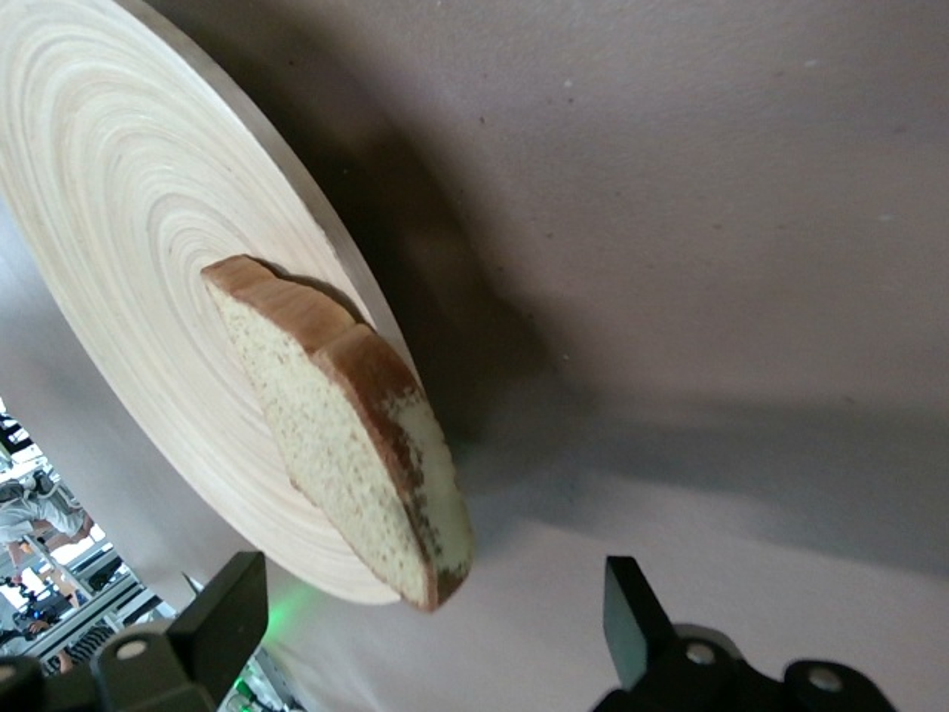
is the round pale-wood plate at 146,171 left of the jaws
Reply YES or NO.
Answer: YES
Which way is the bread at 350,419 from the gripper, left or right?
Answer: left
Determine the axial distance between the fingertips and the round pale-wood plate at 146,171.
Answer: 96 mm
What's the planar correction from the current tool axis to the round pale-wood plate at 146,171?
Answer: 130 mm to the left, 130 mm up
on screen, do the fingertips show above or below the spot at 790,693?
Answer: above
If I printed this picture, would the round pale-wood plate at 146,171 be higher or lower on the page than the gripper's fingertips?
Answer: higher
